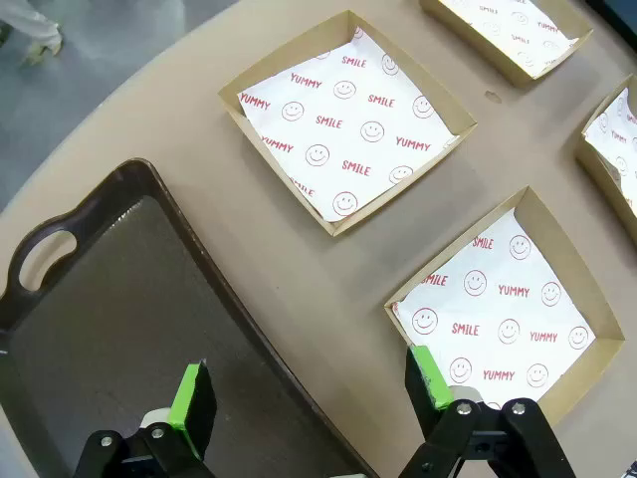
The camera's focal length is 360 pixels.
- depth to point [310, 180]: 26.2 centimeters
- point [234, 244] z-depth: 26.2 centimeters
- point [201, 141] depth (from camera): 27.9 centimeters
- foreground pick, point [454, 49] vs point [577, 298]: point [577, 298]
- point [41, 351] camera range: 26.2 centimeters
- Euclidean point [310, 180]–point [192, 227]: 9.6 centimeters
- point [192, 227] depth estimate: 26.7 centimeters
